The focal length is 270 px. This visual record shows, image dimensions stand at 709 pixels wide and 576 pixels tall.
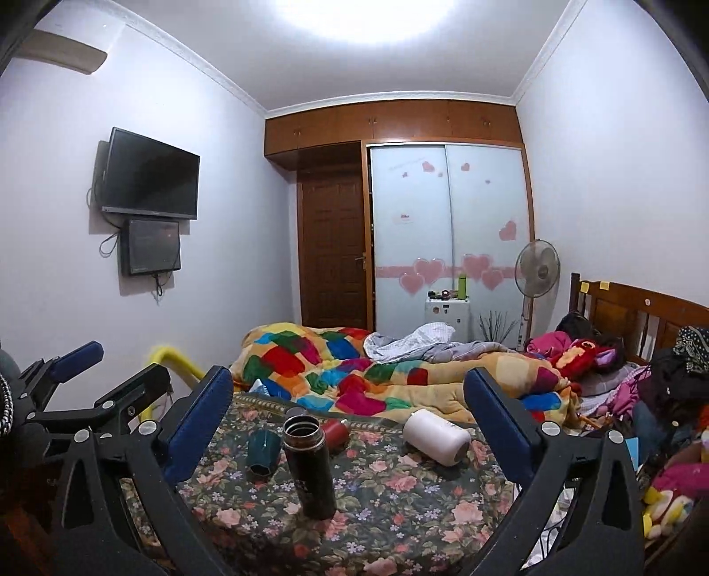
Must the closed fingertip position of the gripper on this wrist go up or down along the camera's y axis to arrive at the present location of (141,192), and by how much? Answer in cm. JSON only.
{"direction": "up", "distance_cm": 55.5}

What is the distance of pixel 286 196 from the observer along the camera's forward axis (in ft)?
10.034

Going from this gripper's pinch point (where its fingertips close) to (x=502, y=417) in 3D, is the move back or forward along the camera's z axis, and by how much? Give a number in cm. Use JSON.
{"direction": "back", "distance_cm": 4.6}

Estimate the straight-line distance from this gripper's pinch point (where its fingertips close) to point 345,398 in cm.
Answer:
78.4

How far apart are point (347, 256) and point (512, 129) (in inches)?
89.25

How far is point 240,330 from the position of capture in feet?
7.131

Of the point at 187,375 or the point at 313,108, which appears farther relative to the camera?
the point at 313,108

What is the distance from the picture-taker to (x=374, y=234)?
238.2 centimetres

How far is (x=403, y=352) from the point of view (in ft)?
3.928

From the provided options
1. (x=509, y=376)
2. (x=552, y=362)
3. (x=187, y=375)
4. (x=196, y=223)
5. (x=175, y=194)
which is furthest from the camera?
(x=196, y=223)

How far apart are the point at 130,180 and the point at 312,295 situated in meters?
2.458

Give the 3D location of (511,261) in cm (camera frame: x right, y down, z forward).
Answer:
(147.1, -28.6, 210.2)

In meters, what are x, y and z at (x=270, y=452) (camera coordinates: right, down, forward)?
(-0.151, 0.319, 0.469)

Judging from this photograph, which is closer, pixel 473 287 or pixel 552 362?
pixel 552 362

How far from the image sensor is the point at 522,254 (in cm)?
162.3

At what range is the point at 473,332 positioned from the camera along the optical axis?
2.237 metres

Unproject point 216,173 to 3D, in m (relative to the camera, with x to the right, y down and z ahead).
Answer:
(-0.970, -0.900, 1.763)

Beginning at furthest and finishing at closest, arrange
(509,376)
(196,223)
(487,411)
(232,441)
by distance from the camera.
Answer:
(196,223) → (509,376) → (232,441) → (487,411)

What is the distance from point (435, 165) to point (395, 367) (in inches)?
74.83

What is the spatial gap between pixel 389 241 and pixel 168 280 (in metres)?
1.779

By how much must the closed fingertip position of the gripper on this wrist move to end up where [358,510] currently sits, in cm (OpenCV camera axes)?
(2.1, 33.7, 23.4)

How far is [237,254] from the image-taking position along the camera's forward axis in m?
2.135

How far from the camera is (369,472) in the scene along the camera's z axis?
45.8 centimetres

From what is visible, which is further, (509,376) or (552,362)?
(552,362)

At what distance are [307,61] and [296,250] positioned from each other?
211.3 centimetres

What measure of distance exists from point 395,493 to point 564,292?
75.72 inches

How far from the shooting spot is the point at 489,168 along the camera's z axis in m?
2.026
